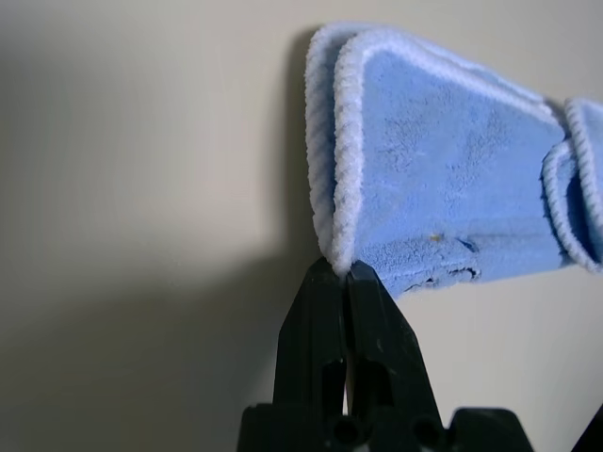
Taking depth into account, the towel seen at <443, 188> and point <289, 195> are 6.3 centimeters apart.
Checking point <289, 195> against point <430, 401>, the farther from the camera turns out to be point <289, 195>.
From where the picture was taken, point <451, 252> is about 14.9 centimeters away.
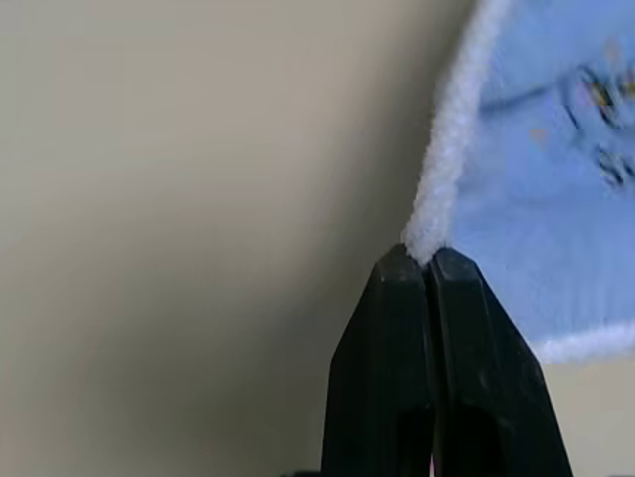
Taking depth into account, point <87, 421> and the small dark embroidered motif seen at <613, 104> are 17.5 centimeters apart.
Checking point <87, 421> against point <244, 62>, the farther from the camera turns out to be point <244, 62>.
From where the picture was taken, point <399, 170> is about 19.3 centimeters away.
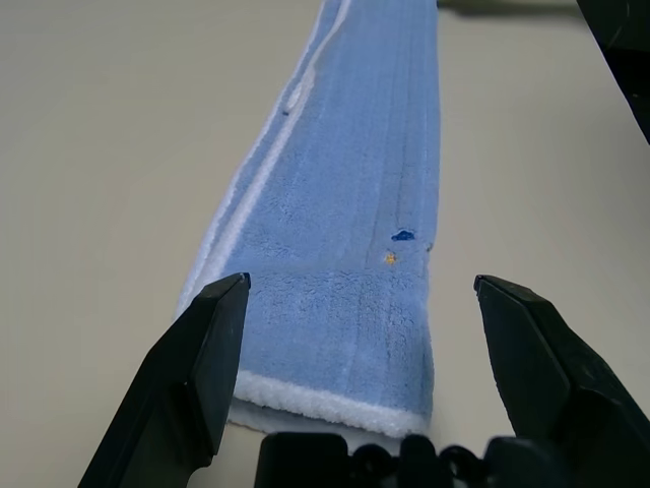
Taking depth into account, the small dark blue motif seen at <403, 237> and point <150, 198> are 13.9 centimeters apart.
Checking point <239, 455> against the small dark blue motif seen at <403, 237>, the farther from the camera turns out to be the small dark blue motif seen at <403, 237>.
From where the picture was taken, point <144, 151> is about 24.7 centimeters away.
